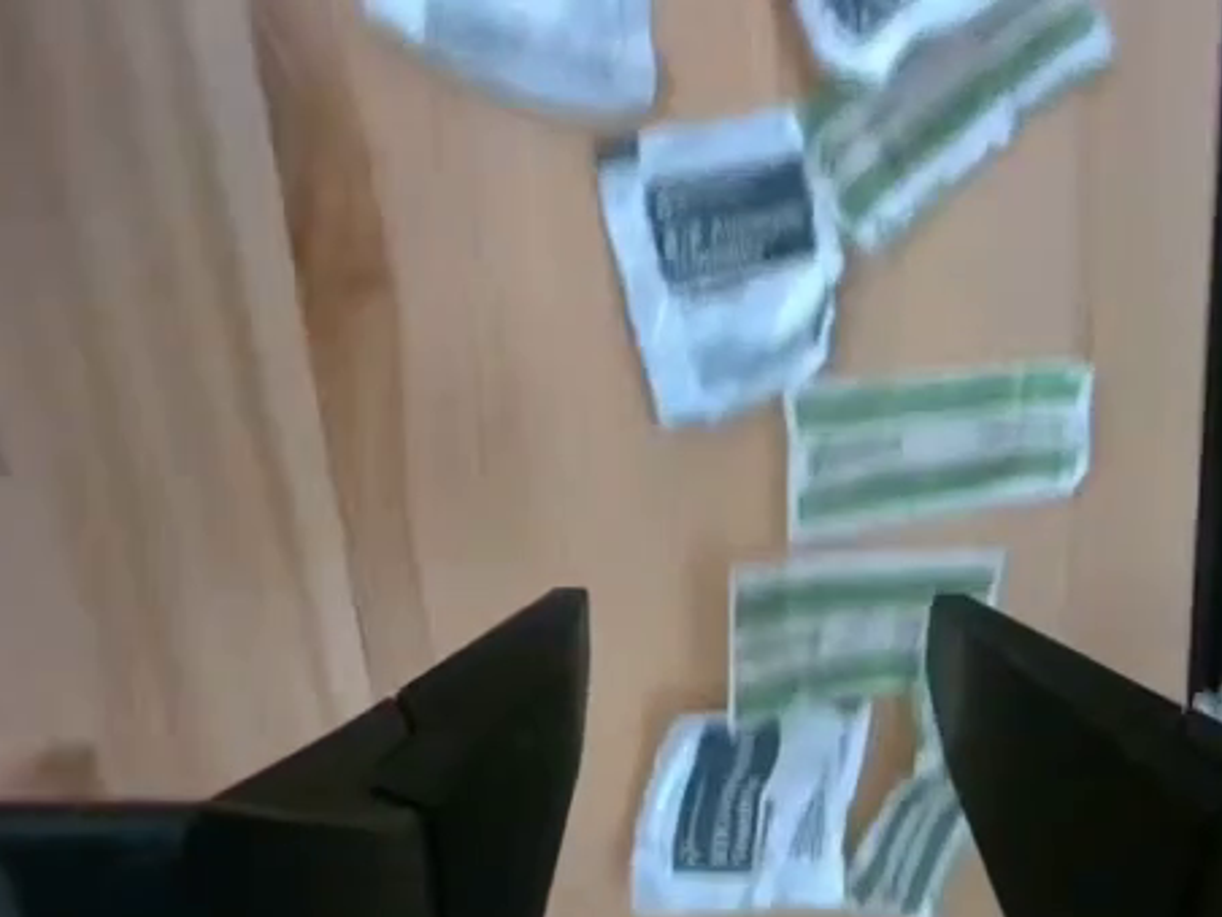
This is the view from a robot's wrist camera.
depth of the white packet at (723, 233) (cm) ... 17.1
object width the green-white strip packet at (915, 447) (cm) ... 3.4
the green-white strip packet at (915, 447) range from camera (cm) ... 20.3
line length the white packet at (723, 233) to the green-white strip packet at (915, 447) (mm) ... 69
